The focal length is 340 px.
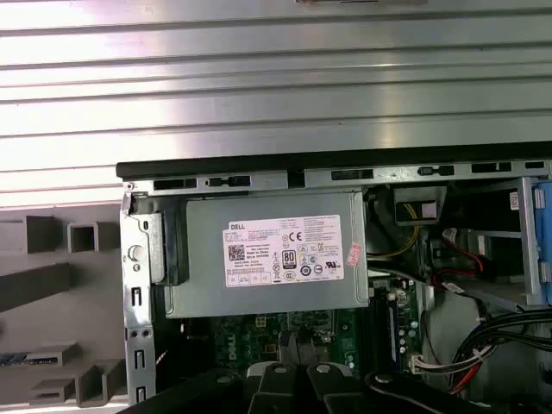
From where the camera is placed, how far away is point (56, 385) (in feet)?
1.14

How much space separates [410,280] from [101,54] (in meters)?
0.43

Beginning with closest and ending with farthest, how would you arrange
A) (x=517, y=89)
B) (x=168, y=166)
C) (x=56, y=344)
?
(x=168, y=166) < (x=56, y=344) < (x=517, y=89)

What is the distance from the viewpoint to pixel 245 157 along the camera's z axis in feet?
0.70

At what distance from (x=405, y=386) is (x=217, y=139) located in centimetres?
33.4

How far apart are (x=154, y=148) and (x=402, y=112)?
285mm

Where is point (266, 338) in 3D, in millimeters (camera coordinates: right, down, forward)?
(-9, 133, 359)

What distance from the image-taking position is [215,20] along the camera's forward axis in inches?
15.28

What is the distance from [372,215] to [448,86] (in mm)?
175

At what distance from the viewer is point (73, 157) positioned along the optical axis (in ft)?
1.25

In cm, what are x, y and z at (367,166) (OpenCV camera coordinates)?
(5.9, -2.9, 21.8)

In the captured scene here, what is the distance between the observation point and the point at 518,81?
0.39 metres

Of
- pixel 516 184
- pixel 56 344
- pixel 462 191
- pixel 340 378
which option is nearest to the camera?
pixel 340 378

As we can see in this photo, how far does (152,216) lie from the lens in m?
0.21

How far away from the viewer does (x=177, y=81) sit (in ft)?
1.27

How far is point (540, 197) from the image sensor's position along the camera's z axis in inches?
8.80

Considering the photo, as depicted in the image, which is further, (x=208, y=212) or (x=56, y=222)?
(x=56, y=222)

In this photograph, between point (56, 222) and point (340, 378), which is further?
point (56, 222)

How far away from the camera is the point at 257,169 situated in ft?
0.70

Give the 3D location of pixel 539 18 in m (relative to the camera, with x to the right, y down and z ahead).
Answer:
(0.308, -0.225, 0.394)

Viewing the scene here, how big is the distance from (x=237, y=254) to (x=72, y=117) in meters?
0.29

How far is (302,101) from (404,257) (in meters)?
0.21

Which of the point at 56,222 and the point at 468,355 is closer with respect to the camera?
the point at 468,355
